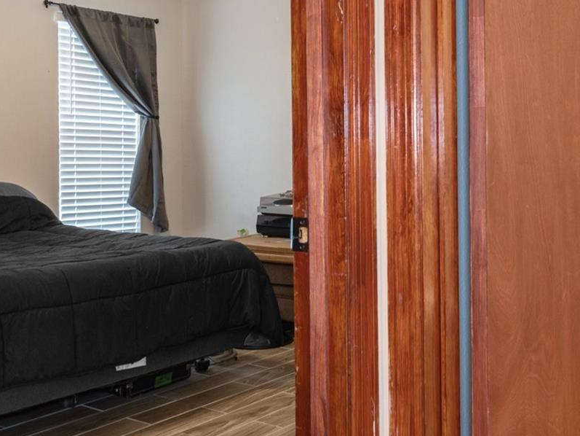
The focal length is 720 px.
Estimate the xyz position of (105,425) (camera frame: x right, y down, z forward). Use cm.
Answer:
(-69, 78, 292)

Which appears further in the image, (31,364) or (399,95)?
(31,364)

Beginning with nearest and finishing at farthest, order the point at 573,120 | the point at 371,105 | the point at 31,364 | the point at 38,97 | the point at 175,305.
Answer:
the point at 371,105, the point at 573,120, the point at 31,364, the point at 175,305, the point at 38,97

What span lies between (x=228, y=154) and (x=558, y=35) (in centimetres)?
408

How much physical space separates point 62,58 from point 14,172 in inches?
32.0

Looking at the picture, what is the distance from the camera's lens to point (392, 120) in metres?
1.10

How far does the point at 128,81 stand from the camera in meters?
5.18

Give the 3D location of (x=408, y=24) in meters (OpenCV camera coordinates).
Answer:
(0.18, -0.30, 1.07)

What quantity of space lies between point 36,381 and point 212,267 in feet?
2.81

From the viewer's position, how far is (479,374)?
1.19 meters

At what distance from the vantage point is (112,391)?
10.8 ft

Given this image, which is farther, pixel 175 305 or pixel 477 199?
pixel 175 305

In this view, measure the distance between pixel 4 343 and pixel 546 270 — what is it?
6.16 ft

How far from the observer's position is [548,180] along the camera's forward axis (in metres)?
1.34

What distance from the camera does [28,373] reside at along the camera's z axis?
2593mm

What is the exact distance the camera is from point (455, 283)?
119cm

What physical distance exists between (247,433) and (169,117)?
3.26 meters

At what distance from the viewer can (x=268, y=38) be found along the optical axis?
16.4ft

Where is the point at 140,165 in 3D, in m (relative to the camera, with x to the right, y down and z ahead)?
(-1.05, -0.38, 5.27)

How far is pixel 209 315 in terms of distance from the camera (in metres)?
3.21

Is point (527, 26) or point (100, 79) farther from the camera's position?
point (100, 79)

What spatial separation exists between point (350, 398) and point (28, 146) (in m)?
4.02

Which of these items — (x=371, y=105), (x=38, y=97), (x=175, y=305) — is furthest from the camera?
(x=38, y=97)
